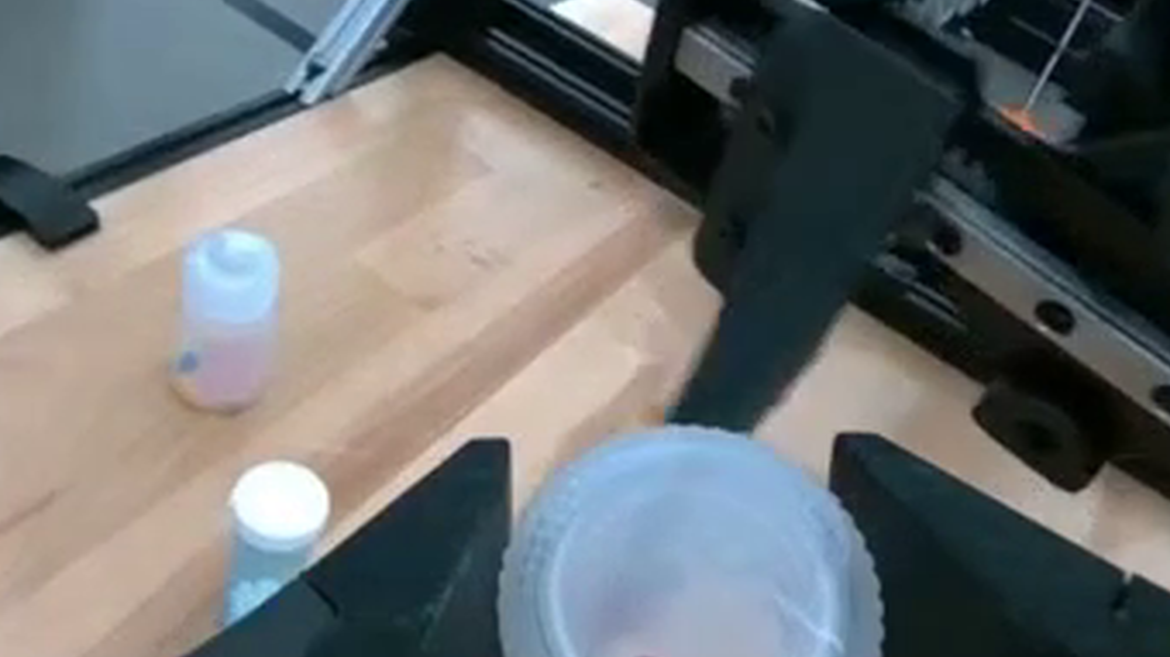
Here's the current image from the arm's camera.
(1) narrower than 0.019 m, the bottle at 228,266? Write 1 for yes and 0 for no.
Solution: 0
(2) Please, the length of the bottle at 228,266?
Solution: 0.065 m
